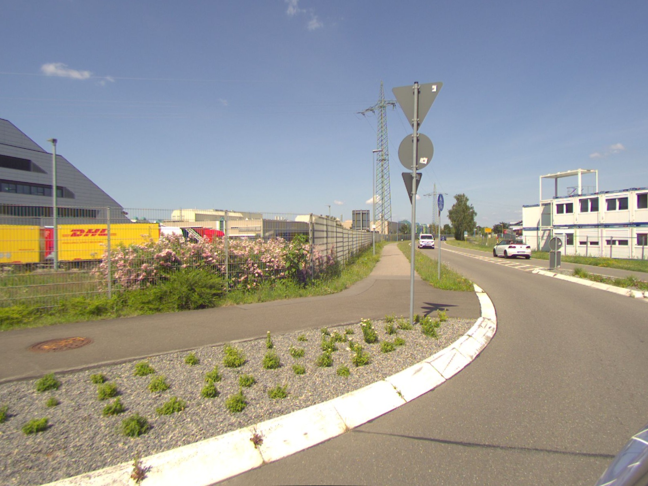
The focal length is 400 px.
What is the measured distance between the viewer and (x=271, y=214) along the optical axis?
33.7 feet

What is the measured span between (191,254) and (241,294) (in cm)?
144

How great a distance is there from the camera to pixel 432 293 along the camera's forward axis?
10.5m

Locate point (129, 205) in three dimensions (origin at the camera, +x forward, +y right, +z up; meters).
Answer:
(8.31, -4.05, 0.74)

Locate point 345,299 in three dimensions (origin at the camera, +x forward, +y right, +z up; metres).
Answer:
(9.28, 0.50, -1.26)

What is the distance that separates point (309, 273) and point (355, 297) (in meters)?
1.83

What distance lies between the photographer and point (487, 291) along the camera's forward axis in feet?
36.7

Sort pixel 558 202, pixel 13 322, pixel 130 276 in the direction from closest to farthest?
pixel 13 322
pixel 130 276
pixel 558 202

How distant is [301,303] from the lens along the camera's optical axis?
8.69 meters

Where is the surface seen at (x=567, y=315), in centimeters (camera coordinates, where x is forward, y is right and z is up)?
(780, 470, -135)

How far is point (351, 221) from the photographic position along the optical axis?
47959 mm

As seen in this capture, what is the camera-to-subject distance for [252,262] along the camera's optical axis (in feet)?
34.1

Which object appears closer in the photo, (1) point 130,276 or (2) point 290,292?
(1) point 130,276

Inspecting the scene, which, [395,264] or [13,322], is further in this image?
[395,264]

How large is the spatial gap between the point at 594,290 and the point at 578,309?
165 inches

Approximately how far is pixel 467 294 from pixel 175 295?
23.7ft

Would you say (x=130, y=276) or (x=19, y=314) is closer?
(x=19, y=314)

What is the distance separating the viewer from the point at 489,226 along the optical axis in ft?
191

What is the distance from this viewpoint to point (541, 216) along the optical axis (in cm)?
4795

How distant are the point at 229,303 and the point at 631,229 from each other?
3595 cm

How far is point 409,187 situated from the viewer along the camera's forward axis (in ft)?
21.8

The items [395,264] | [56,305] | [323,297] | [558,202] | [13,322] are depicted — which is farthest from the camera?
[558,202]

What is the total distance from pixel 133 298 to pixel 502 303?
7968 millimetres
